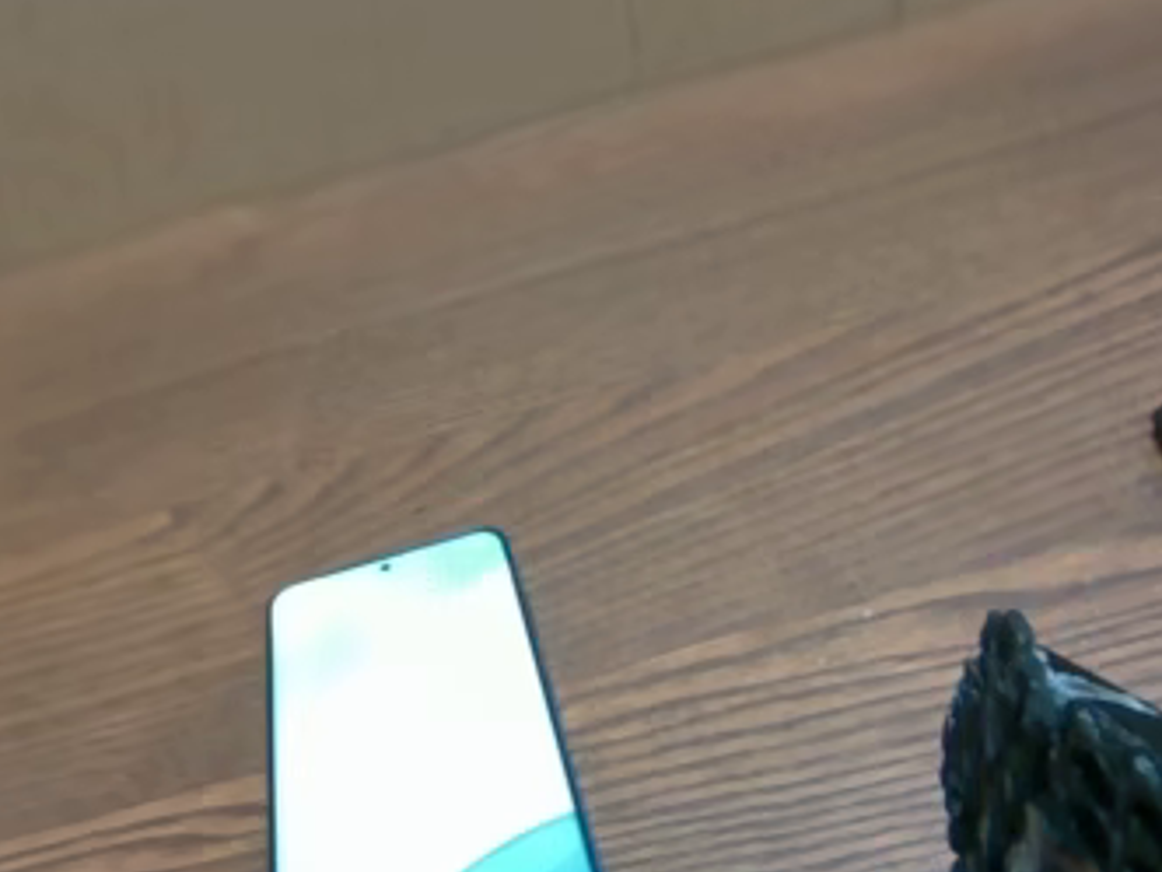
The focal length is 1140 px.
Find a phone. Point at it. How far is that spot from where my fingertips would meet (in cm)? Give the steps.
Where the fingertips would meet: at (418, 691), depth ≈ 9.5 cm
Phone: at (432, 828), depth ≈ 26.2 cm
Forward = object depth − fingertip depth = 26.2 − 9.5 = 16.7 cm
Right of the fingertips ≈ 0.1 cm
Down from the fingertips ≈ 9.1 cm
Total distance = √(forward² + right² + down²) = √(16.7² + 0.1² + 9.1²) = 19.0 cm
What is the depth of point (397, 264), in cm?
52.0
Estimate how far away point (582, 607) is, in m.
0.32
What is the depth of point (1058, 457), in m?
0.32
